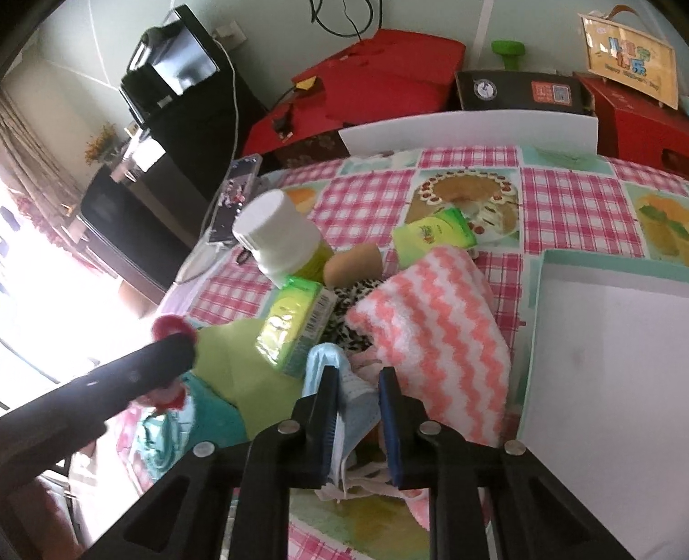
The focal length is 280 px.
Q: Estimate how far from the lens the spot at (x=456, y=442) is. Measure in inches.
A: Its depth is about 2.6 inches.
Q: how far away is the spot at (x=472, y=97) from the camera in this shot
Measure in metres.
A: That's 0.286 metres.
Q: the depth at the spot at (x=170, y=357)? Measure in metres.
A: Approximately 0.101 metres.
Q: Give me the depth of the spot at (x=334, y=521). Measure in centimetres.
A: The camera is 13.4 centimetres from the spot at (x=334, y=521).
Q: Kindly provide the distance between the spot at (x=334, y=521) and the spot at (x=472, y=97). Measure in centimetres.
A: Just about 46.7 centimetres.
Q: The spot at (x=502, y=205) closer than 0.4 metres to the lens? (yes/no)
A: Yes
